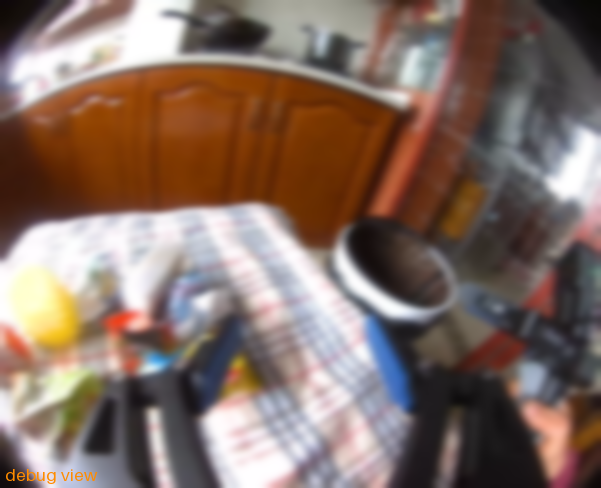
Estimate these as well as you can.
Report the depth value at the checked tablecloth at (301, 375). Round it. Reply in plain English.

I'd estimate 19cm.

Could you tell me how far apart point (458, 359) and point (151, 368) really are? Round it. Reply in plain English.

Around 116cm, point to point.

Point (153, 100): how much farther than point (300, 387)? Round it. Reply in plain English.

Depth difference is 38cm.

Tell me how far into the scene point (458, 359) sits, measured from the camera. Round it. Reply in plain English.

Depth: 85cm.

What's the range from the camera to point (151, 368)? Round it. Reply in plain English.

Somewhere near 15cm.

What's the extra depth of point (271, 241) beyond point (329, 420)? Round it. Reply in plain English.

The gap is 18cm.

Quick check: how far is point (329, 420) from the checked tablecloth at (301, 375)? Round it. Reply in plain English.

5cm or so.

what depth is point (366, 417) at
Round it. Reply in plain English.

Roughly 16cm from the viewpoint.

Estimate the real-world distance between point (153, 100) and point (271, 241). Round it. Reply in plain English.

~73cm

